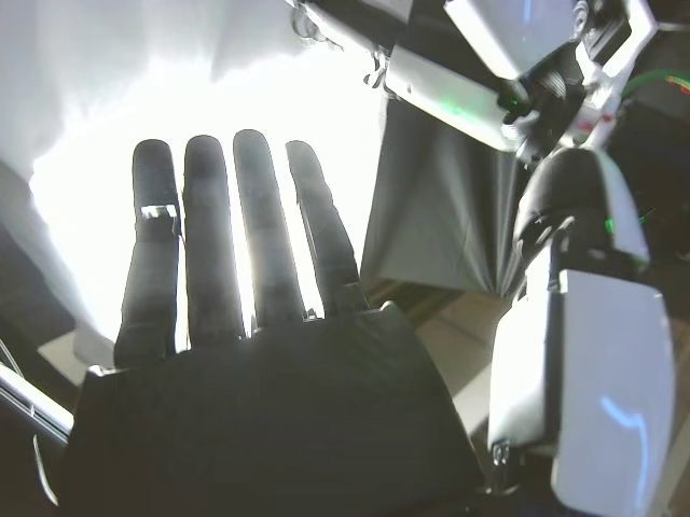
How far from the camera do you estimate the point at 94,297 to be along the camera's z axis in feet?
1.50
